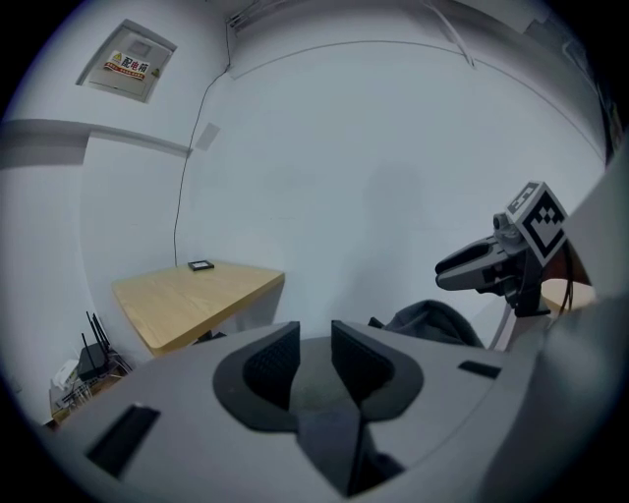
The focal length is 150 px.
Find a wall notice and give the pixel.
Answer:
(127, 65)

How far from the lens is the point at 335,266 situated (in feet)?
2.202

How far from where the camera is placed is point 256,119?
2.078ft

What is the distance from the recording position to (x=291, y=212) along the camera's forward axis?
0.680m

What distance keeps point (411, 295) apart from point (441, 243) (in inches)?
10.50

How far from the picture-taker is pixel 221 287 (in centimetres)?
51.3

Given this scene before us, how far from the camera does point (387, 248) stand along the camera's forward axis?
1.941 feet

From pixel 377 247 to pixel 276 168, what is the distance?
60.1 cm

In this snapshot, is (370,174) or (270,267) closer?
(370,174)

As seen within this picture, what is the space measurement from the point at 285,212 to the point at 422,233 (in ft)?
2.018

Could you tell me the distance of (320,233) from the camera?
66.2 centimetres

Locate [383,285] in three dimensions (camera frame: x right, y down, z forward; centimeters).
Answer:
(30.7, 15.5, 62.6)

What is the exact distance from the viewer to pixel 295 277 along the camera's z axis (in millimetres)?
736

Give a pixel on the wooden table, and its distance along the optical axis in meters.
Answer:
(193, 300), 0.389 meters

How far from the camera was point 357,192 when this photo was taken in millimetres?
584

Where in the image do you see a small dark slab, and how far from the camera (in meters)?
(200, 264), 0.702 meters

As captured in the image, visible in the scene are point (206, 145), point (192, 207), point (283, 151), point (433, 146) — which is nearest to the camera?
point (433, 146)

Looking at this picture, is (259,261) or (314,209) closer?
(314,209)

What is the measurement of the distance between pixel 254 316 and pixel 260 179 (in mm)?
818

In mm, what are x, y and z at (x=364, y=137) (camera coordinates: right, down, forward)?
(207, -490, 525)
